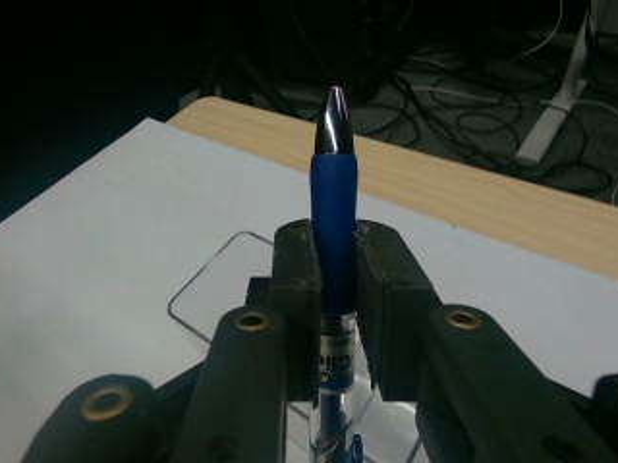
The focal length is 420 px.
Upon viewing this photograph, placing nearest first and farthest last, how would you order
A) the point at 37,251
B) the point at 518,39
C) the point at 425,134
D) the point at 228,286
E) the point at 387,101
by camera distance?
the point at 228,286 < the point at 37,251 < the point at 425,134 < the point at 387,101 < the point at 518,39

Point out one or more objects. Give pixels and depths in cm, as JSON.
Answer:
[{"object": "pen", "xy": [333, 207], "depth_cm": 9.6}]

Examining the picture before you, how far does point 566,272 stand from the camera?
29.6cm

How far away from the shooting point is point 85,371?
11.68 inches

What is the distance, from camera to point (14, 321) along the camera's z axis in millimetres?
336

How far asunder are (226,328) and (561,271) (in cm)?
29.8

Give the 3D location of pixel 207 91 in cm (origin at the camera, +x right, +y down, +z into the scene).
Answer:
(-33.3, -45.9, 136.3)

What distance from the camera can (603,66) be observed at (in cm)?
151.5

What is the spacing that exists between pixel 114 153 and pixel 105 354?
267 mm

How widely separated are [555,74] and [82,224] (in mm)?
1665

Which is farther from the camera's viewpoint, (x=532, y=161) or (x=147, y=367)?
(x=532, y=161)

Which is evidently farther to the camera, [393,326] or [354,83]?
[354,83]

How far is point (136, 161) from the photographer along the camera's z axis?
1.532 ft

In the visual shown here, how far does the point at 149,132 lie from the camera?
50.5 cm

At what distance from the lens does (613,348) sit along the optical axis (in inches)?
10.14

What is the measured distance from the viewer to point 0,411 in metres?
0.284

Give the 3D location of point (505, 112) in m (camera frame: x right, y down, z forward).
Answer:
(0.652, -0.396, 1.412)

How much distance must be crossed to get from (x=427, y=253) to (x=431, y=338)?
0.264 metres
